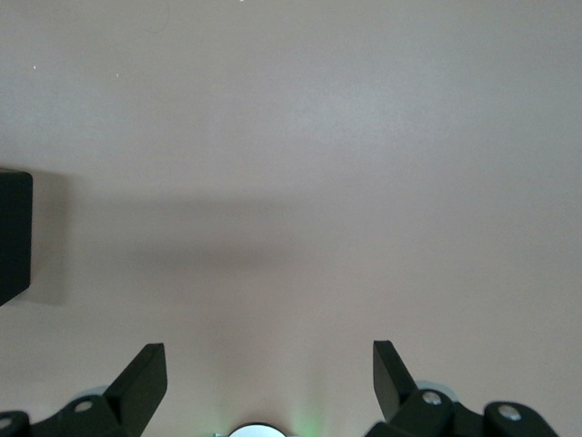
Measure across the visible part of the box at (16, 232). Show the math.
Real size ≈ 22.3 cm
Edge pixels: (16, 170), (16, 295)
Size in pixels = 295 − 170 = 125 px
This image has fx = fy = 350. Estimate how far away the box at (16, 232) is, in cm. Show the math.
Depth = focal length × real size / size in pixels = 350 × 22.3 / 125 = 62.4 cm
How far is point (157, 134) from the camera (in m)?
0.604
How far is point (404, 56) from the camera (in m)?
0.571
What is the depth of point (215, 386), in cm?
70.1
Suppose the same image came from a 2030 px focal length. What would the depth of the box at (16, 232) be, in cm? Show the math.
Depth = focal length × real size / size in pixels = 2030 × 22.3 / 125 = 362.2 cm
